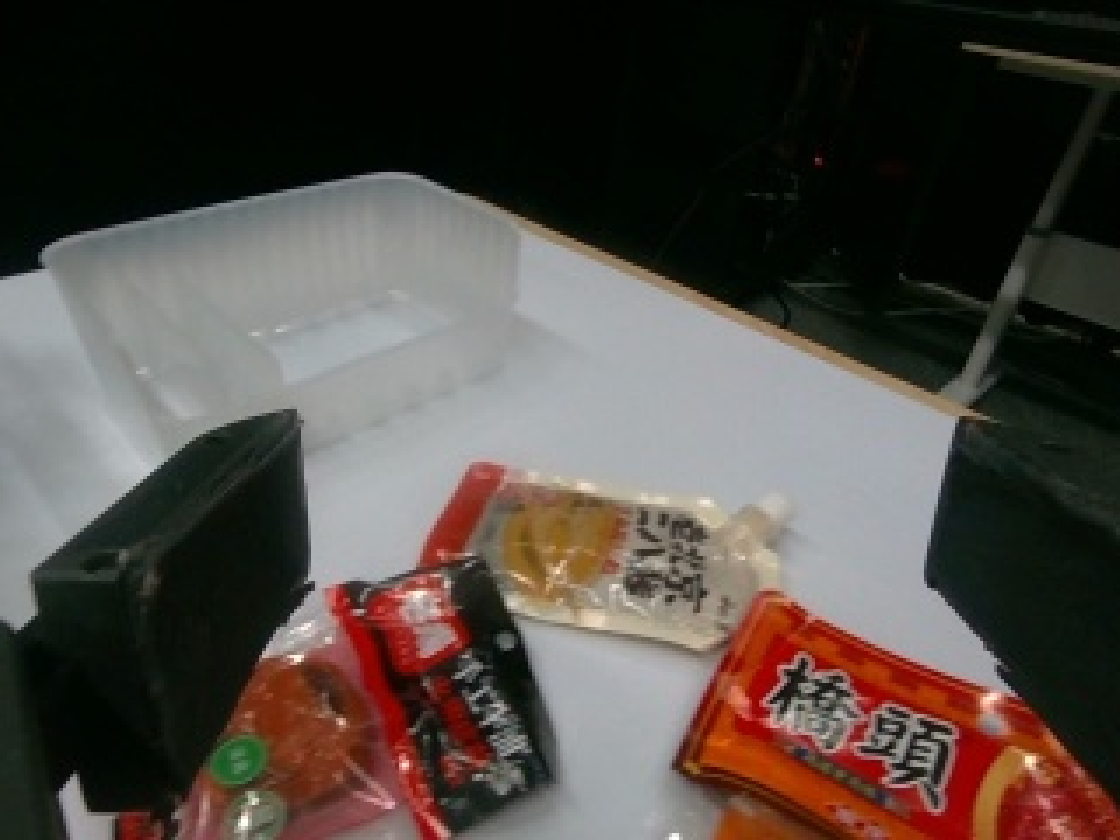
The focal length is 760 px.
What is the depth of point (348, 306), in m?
0.54
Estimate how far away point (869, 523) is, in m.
0.40
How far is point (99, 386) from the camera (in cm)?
45.0
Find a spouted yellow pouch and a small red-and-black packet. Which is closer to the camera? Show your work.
Spouted yellow pouch: at (614, 554), depth ≈ 34.1 cm
Small red-and-black packet: at (432, 698), depth ≈ 28.1 cm
Comparison: 28.1 < 34.1
Answer: small red-and-black packet
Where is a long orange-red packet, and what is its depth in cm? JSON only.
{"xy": [866, 736], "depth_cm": 27.7}
